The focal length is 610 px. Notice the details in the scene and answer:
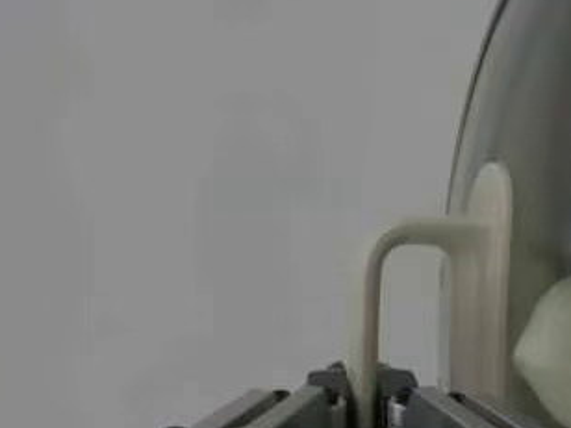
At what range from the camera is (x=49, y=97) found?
0.513 m

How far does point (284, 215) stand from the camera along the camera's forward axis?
51.5 centimetres

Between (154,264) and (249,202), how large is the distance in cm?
9.3

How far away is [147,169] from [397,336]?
0.826ft

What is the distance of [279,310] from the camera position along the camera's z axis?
51.1cm

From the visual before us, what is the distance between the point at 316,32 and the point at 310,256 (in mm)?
185

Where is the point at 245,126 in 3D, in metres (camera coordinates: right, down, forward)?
(-0.032, -0.072, 0.515)

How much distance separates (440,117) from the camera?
49.9 centimetres

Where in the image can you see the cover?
(484, 299)

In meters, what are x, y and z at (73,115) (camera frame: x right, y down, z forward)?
(-0.173, -0.080, 0.517)

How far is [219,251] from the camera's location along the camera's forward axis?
515 mm

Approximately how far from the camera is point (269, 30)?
505mm

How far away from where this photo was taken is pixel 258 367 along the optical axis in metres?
0.510

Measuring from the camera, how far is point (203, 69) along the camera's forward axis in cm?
51.1

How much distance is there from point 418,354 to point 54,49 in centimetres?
39.0
